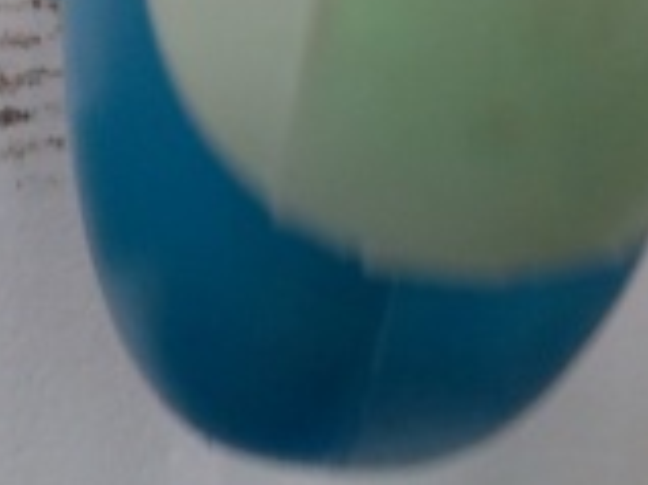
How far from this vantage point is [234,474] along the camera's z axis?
0.965 ft

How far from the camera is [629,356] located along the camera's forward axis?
0.303 metres

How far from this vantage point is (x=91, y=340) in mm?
284

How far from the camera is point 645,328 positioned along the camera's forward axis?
11.88 inches

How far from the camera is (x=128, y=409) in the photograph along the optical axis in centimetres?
28.8

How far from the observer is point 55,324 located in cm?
28.2

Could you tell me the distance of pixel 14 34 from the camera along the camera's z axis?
0.878 feet
